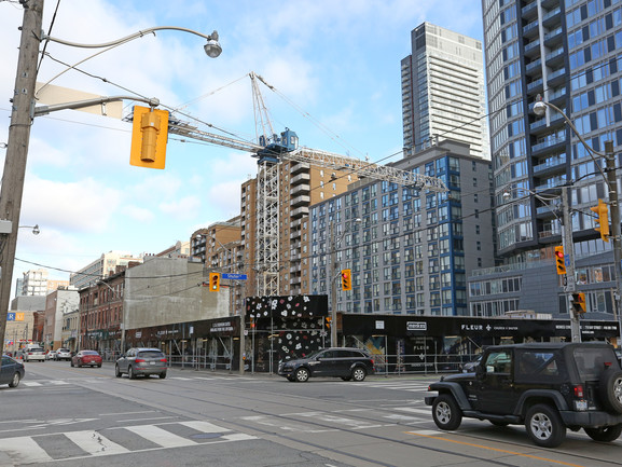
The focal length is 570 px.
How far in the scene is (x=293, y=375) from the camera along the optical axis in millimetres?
28351

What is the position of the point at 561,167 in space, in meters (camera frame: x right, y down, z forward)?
(31.57, -8.29, 71.80)

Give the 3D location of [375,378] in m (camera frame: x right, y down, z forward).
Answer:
(3.79, 8.47, 33.41)

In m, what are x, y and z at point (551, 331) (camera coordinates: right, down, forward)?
(18.63, 7.61, 44.09)

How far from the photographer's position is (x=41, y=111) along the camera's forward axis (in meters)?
8.53

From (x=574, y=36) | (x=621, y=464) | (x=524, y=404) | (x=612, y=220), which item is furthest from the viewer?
(x=574, y=36)

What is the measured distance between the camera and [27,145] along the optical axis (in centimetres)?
820

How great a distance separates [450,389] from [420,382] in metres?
17.8

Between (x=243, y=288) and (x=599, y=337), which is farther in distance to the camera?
(x=599, y=337)

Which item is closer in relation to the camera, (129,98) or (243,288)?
(129,98)

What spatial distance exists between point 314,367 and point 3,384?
14.1 metres

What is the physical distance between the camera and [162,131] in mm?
9099

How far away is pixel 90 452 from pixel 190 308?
2778 inches

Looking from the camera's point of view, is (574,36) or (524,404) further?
(574,36)

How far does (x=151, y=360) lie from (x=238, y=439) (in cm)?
2056

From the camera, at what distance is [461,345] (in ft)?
134

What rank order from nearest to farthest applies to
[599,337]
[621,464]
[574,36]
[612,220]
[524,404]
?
[621,464] < [524,404] < [612,220] < [599,337] < [574,36]

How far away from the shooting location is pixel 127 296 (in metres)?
72.4

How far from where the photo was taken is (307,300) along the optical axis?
3641 cm

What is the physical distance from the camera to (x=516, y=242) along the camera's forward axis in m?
77.1

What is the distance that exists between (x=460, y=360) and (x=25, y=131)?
36468mm

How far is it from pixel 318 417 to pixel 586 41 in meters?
70.7

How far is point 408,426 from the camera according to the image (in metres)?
12.6
